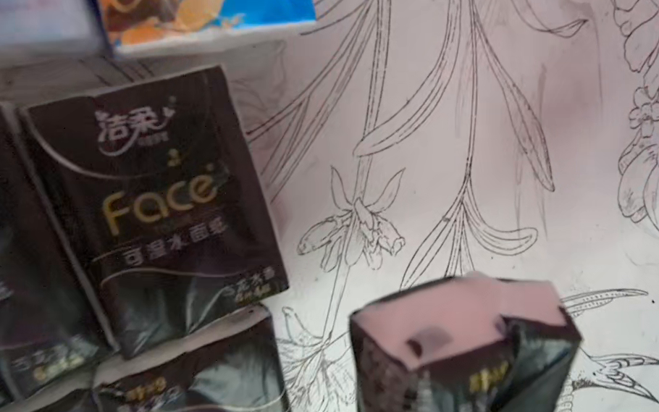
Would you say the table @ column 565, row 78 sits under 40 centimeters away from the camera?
yes
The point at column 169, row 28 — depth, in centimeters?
11.9 centimeters
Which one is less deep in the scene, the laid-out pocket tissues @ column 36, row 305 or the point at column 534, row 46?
the laid-out pocket tissues @ column 36, row 305
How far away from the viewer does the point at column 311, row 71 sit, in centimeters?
15.9 centimeters
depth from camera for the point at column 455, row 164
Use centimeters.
18.1 centimeters
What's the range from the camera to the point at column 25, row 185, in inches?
4.8 inches
